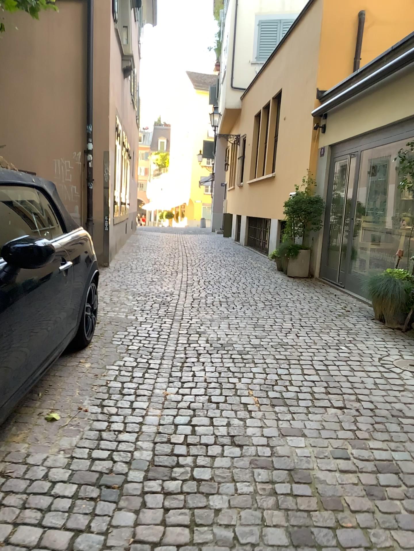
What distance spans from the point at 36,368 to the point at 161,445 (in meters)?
0.81

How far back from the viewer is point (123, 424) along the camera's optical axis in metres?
2.65

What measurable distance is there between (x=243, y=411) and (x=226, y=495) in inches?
33.9

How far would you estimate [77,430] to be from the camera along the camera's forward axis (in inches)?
99.8

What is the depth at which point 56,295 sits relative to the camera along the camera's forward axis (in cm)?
271

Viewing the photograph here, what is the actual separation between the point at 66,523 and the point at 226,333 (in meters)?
2.84

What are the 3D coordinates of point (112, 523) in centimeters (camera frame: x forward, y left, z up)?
(185, 38, -102)

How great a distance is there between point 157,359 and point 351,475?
1.93 metres

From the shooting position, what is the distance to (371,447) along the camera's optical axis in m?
2.45

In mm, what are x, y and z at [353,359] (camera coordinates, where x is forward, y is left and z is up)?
(3814, -1228, -751)

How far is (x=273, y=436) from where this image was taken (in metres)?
2.55

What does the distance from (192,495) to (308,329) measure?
9.67 feet

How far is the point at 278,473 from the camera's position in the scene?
220cm

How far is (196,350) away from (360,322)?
2020mm

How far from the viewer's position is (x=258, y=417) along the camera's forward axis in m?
2.78

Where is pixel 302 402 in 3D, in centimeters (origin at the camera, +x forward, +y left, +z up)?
(300, -63, -87)

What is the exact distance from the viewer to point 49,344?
2.70 m

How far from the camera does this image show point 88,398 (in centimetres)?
295
